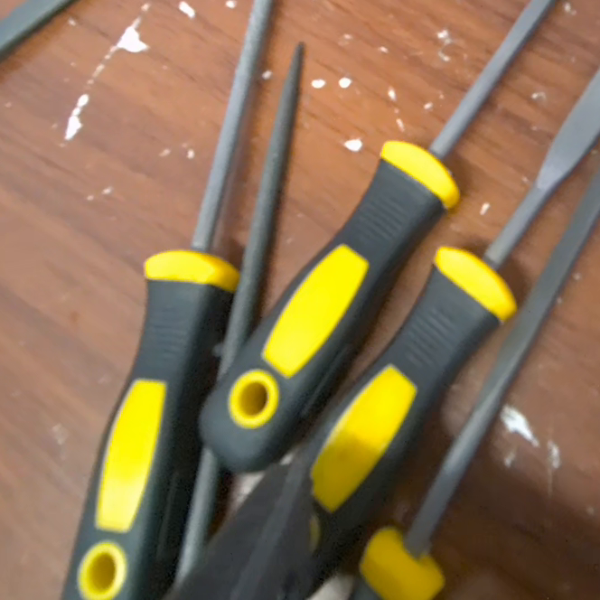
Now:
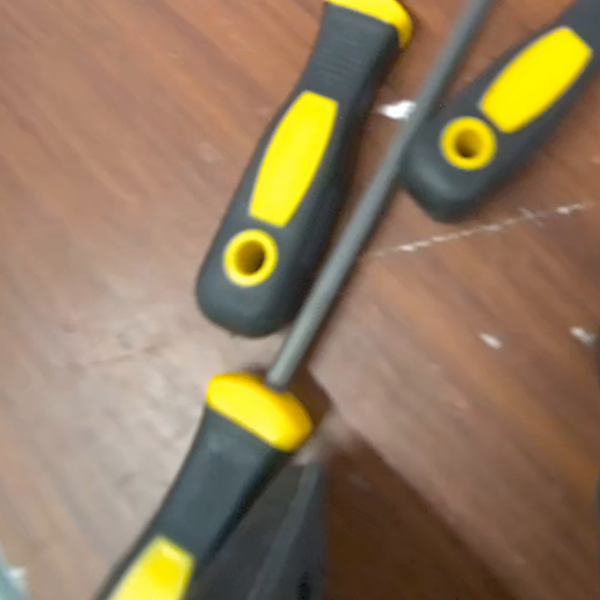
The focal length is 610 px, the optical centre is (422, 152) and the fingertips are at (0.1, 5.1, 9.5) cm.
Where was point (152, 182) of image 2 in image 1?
[13, 477]
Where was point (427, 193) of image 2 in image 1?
[229, 457]
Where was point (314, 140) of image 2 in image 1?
[147, 431]
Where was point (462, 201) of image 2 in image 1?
[259, 459]
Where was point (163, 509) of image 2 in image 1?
out of view
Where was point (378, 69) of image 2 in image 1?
[206, 325]
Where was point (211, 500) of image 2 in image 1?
out of view
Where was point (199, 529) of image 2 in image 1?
out of view
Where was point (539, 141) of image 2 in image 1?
[330, 370]
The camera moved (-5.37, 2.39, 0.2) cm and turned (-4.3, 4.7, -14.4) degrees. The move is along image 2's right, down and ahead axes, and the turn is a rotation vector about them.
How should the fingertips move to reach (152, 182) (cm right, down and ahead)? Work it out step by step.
Match in image 1: (13, 477)
Lens distortion: small
Without the rotation = (13, 477) rotated by (4.3, -4.7, 14.4) degrees = (-116, 320)
Parallax in x = -116 − 152 = -268 px
Pixels from centre = -116 − 422 = -538 px
Depth = (focal length × move right − pixels from centre × move ahead) / parallax = (610 × (-5.37) − (-538) × 0.2) / (-268) = (-3275.7 − (-107.6)) / (-268) = -3168.1 / (-268) = 11.8 cm
Right of the camera = (x − centre x) × depth / focal length = (152 − 422) × 11.8 / 610 = -5.2 cm
Down from the camera = (y − centre y) × depth / focal length = (182 − 152) × 11.8 / 610 = 0.6 cm
Offset = (right, down, depth) − fingertips = (-5.2, 0.6, 11.8) − (0.1, 5.1, 9.5) = (-5.3, -4.5, 2.3) cm
Between the fingers? no
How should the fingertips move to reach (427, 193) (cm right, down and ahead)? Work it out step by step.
Match in image 1: (229, 457)
Lens distortion: small
Without the rotation = (229, 457) rotated by (4.3, -4.7, 14.4) degrees = (115, 348)
Parallax in x = 115 − 427 = -312 px
Pixels from centre = 115 − 422 = -307 px
Depth = (focal length × move right − pixels from centre × move ahead) / parallax = (610 × (-5.37) − (-307) × 0.2) / (-312) = (-3275.7 − (-61.4)) / (-312) = -3214.3 / (-312) = 10.3 cm
Right of the camera = (x − centre x) × depth / focal length = (427 − 422) × 10.3 / 610 = 0.1 cm
Down from the camera = (y − centre y) × depth / focal length = (193 − 152) × 10.3 / 610 = 0.7 cm
Offset = (right, down, depth) − fingertips = (0.1, 0.7, 10.3) − (0.1, 5.1, 9.5) = (0.0, -4.4, 0.8) cm
Between the fingers? no
